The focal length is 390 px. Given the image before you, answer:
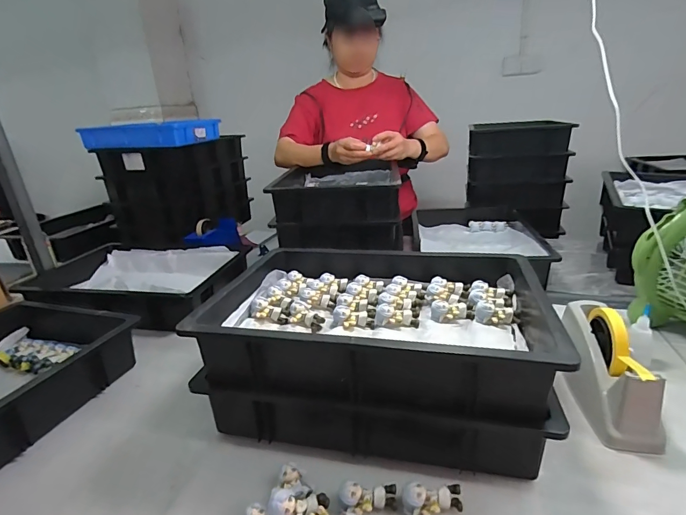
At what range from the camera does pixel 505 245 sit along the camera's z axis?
42.21 inches

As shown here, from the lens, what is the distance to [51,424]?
571mm

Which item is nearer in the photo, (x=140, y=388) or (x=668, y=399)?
(x=668, y=399)

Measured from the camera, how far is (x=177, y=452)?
0.518m

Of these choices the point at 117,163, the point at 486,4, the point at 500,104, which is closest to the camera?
the point at 117,163

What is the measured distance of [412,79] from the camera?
7.222 ft

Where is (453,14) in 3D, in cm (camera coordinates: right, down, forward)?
(57.3, -125.7, 202.8)

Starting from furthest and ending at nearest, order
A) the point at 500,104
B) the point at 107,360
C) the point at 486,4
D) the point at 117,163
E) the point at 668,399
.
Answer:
the point at 500,104 > the point at 486,4 > the point at 117,163 > the point at 107,360 > the point at 668,399

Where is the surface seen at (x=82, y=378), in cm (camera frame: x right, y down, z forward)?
(-40.5, 18.7, 60.8)

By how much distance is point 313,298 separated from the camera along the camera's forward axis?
63.2 centimetres

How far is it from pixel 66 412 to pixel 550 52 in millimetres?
2455

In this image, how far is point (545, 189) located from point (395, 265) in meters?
0.773

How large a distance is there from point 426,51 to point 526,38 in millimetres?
509

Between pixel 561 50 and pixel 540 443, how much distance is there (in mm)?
2226

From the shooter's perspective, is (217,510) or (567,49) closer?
(217,510)

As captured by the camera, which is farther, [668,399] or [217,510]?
[668,399]

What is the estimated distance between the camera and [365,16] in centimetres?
109.7

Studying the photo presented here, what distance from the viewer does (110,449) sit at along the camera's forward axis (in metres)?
0.536

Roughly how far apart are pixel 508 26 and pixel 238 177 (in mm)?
1636

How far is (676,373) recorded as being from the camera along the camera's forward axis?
2.006 ft

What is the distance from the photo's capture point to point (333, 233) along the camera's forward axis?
0.900 metres

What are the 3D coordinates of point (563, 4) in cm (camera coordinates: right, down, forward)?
(108.6, -124.6, 193.0)

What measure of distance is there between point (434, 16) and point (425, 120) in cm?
112.1
